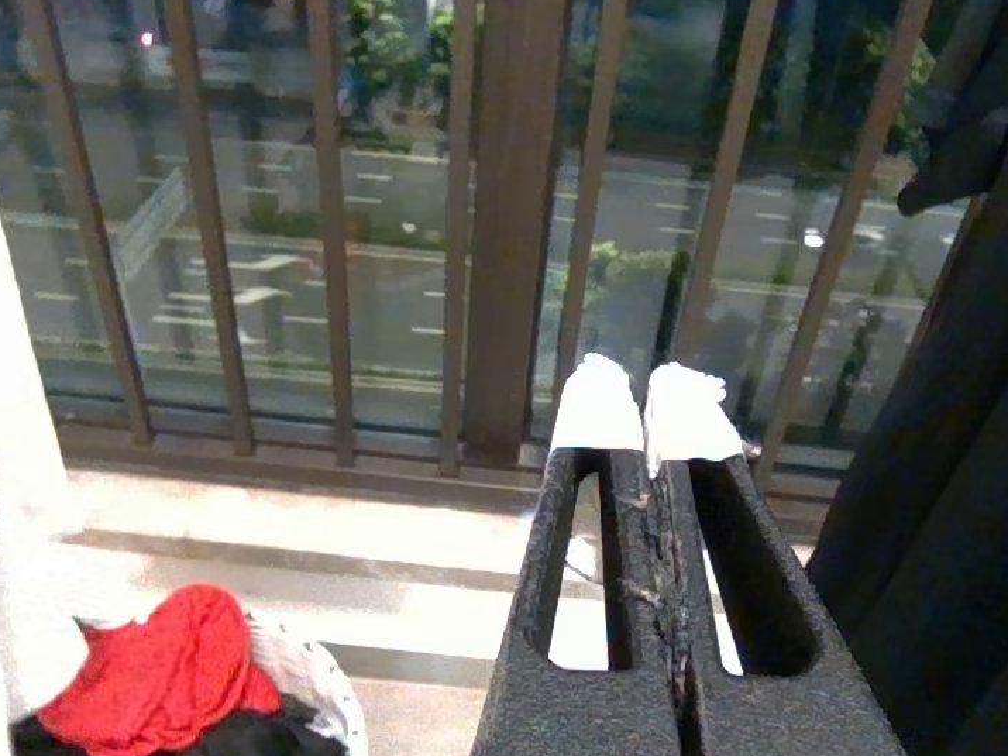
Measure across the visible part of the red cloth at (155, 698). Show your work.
Real size ≈ 12.6 cm
Edges: (123, 626), (179, 751)
Size in pixels = √((179 - 123)² + (751 - 626)²) = 137 px
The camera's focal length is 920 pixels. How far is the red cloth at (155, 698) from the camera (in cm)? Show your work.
Depth = focal length × real size / size in pixels = 920 × 12.6 / 137 = 84.6 cm
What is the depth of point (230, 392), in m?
1.135
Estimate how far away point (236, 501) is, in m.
1.148
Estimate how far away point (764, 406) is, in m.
1.087
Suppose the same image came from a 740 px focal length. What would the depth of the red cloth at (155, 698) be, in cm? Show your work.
Depth = focal length × real size / size in pixels = 740 × 12.6 / 137 = 68.1 cm
